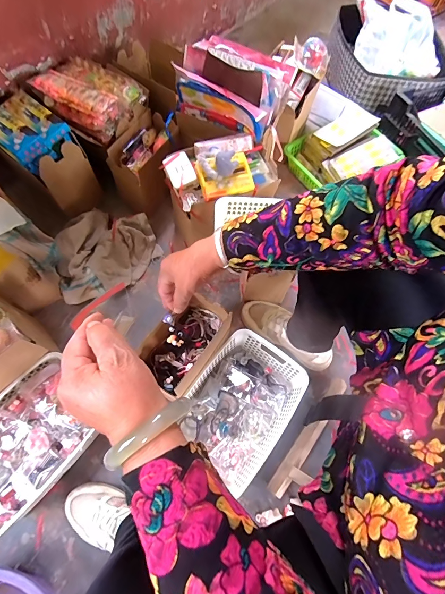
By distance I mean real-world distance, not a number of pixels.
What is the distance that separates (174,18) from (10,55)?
63.0 cm

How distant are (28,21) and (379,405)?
1.12 m

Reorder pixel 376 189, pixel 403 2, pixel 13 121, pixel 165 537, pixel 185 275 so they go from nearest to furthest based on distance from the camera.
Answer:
pixel 165 537
pixel 376 189
pixel 185 275
pixel 13 121
pixel 403 2

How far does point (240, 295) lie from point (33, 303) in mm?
500

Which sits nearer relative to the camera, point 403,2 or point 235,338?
point 235,338

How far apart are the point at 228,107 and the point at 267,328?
52.1cm

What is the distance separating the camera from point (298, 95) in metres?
0.91

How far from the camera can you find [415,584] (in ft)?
0.56

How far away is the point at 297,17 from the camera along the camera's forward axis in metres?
1.57

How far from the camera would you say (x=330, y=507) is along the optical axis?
35.0 centimetres

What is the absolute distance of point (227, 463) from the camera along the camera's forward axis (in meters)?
0.64

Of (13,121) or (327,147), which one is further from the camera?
(327,147)

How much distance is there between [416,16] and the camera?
1074mm

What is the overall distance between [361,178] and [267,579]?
33.9 cm

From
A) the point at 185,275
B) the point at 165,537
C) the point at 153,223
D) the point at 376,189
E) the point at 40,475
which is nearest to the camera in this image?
the point at 165,537

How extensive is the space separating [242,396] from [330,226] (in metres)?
0.47

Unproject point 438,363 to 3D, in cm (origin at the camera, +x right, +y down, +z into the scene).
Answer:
(15.9, 4.9, 23.3)

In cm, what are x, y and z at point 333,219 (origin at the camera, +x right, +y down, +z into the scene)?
(11.3, -7.9, 32.2)

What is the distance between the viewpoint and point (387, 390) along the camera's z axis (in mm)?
268

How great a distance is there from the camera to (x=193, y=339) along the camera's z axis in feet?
2.34

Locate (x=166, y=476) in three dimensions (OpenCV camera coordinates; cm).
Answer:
(-3.8, 12.1, 21.3)

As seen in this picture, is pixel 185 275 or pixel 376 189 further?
pixel 185 275

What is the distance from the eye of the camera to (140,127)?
87.1cm
